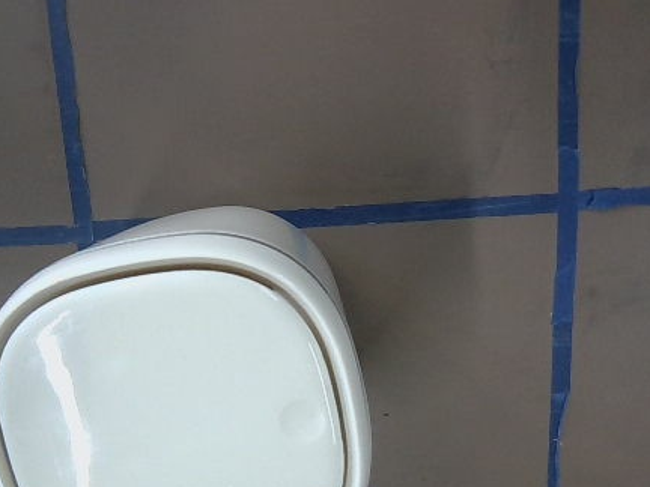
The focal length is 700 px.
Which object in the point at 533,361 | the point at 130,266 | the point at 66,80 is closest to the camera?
the point at 130,266

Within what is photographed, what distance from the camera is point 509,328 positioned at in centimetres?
35.7

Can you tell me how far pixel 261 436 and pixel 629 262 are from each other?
8.71 inches

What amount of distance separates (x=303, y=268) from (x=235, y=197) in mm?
126

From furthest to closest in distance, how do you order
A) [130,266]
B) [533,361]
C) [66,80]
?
[533,361] > [66,80] > [130,266]

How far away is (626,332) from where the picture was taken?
0.36 meters

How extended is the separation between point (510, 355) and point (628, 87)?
0.460ft

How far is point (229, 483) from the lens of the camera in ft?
0.74

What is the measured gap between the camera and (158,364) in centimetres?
21.6

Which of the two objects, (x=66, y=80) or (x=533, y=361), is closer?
(x=66, y=80)

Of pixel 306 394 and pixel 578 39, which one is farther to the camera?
pixel 578 39

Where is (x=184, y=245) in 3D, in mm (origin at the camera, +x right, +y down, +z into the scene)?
(-44, 1, 215)

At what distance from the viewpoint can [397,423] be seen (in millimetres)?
366

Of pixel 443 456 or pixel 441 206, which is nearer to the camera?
pixel 441 206

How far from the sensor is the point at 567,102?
1.108 ft

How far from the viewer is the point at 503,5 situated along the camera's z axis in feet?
1.08

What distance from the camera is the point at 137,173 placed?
34.1cm

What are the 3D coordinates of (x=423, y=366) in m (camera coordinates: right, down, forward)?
(0.051, 0.064, 0.360)

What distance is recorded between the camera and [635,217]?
348 mm

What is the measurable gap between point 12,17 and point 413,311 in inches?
9.45

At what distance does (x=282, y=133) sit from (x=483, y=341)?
14.7cm

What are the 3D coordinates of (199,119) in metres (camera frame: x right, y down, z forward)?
(-0.061, -0.060, 0.337)

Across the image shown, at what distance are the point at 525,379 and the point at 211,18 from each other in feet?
0.78
